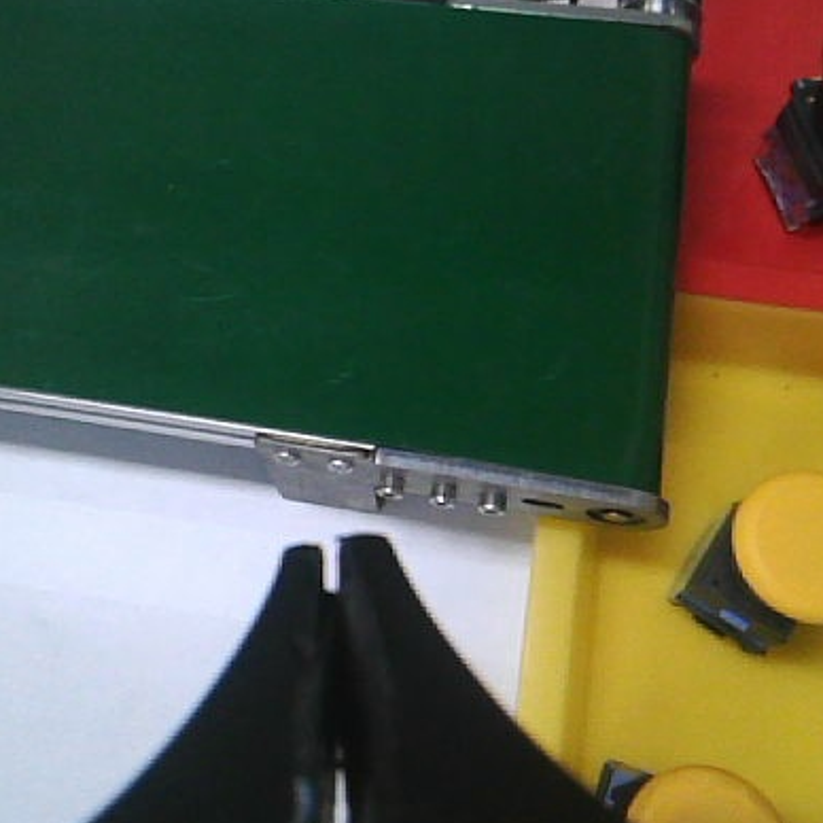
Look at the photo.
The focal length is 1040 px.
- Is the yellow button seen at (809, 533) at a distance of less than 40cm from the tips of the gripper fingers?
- yes
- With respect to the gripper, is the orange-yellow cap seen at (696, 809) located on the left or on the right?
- right
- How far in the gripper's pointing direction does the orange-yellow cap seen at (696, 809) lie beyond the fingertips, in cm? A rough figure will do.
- 9cm
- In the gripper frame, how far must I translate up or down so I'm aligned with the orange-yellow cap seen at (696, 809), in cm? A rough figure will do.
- 12cm down
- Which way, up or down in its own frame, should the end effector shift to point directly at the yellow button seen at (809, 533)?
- down
